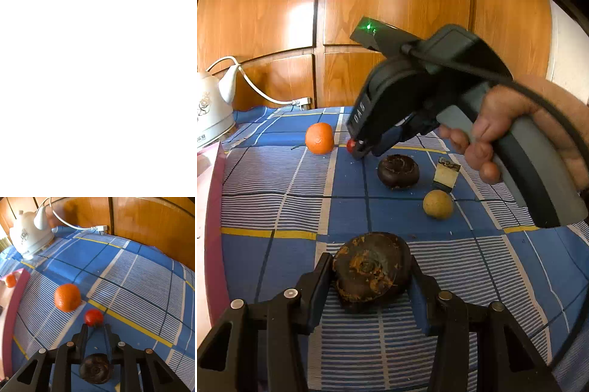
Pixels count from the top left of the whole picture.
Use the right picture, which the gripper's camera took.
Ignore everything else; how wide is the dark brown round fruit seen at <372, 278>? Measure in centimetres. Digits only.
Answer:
4.4
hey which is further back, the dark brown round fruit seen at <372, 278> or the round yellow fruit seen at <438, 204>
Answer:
round yellow fruit
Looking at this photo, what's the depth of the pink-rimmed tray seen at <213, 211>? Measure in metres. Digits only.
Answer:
0.118
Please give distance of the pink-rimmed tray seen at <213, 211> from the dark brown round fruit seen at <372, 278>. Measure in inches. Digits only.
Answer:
5.5
